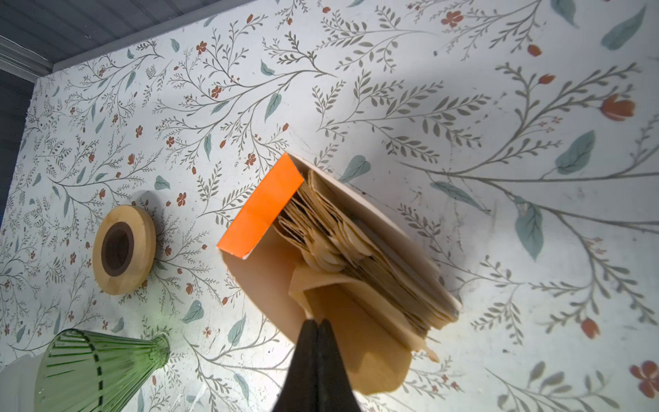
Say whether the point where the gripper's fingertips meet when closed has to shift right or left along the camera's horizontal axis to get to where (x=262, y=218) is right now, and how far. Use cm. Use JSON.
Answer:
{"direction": "left", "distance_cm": 2.5}

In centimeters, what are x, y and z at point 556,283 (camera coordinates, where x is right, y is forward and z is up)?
(15.3, 14.8, -5.0)

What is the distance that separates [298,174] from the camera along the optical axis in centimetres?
10.6

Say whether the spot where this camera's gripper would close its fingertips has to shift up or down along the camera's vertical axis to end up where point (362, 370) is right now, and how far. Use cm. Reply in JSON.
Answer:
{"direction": "down", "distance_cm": 3.2}

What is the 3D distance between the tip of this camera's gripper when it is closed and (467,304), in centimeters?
12.9

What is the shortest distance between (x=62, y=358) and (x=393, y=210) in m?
0.329

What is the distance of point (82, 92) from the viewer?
41.9 cm

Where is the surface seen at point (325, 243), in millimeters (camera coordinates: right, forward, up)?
(3, 105, -18)

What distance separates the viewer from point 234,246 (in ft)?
0.351

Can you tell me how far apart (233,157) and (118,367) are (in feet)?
0.675

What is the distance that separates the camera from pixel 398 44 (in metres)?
0.210

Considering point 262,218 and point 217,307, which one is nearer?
point 262,218

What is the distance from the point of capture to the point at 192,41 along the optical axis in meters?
0.322

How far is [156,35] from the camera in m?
0.361

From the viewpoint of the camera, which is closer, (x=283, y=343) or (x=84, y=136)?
(x=283, y=343)

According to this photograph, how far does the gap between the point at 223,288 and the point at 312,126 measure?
0.600 feet

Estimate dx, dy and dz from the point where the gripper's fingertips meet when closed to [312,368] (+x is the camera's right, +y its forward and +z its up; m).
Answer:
(-0.001, -0.027, 0.004)

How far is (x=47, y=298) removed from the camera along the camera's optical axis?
368mm

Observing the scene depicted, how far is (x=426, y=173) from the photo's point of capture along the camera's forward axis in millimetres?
186

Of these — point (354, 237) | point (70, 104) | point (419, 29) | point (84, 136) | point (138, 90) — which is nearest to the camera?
point (354, 237)

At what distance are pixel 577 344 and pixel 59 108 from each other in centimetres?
76.6

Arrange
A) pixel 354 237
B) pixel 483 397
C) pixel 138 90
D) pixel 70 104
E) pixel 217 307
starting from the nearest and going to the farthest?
pixel 354 237 < pixel 483 397 < pixel 217 307 < pixel 138 90 < pixel 70 104

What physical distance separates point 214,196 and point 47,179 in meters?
0.411

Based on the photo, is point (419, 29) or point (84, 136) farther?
point (84, 136)

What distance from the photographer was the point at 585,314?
0.464ft

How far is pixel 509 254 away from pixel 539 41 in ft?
0.486

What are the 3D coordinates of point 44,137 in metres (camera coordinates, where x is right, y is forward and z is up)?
(-0.538, 0.452, 0.117)
